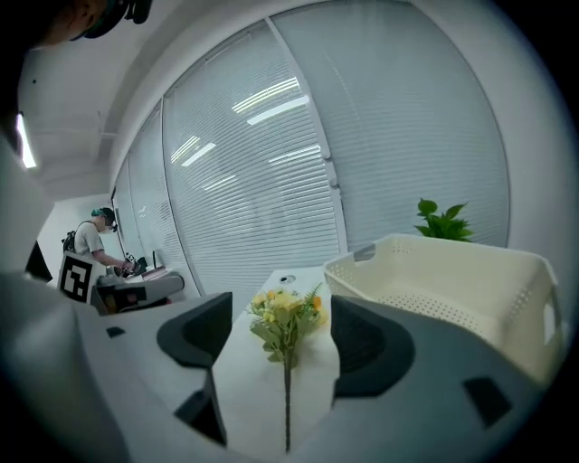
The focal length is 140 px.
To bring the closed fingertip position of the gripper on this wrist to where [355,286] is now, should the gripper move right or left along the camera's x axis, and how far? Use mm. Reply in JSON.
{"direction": "right", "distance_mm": 169}

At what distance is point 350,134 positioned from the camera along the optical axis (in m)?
0.437

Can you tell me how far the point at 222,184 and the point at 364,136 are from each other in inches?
27.10

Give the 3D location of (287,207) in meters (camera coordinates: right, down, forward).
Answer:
(0.006, -0.098, 0.585)

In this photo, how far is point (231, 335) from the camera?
0.270 meters

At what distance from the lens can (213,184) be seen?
674 millimetres

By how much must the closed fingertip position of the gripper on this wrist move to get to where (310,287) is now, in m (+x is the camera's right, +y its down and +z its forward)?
(0.089, 0.135, 0.319)

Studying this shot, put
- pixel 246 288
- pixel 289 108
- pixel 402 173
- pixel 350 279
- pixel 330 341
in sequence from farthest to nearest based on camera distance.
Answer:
pixel 246 288 > pixel 289 108 > pixel 402 173 > pixel 350 279 > pixel 330 341

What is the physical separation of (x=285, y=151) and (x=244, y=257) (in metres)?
0.556

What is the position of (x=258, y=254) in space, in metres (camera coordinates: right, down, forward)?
(-0.140, 0.124, 0.678)

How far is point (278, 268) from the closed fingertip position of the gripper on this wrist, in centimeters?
56.9

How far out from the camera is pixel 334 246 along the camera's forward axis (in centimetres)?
55.6

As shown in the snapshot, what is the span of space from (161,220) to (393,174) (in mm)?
1491

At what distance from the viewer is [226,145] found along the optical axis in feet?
1.978

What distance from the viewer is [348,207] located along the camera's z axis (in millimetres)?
506

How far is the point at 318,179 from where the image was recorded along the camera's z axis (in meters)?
0.519

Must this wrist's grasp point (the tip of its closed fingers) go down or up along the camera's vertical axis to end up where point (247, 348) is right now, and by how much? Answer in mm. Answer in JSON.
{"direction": "down", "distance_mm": 200}

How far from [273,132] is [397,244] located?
24.69 inches

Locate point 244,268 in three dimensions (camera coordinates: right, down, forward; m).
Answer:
(-0.227, 0.210, 0.722)

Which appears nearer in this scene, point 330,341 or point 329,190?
point 330,341

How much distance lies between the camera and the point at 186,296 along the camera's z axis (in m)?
0.956

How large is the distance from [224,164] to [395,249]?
0.789 m

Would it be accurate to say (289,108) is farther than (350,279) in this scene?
Yes

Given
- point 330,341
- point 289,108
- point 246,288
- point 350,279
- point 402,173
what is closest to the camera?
point 330,341

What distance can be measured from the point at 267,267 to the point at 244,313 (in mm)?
326

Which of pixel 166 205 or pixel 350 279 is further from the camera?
pixel 166 205

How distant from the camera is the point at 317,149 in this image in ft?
1.620
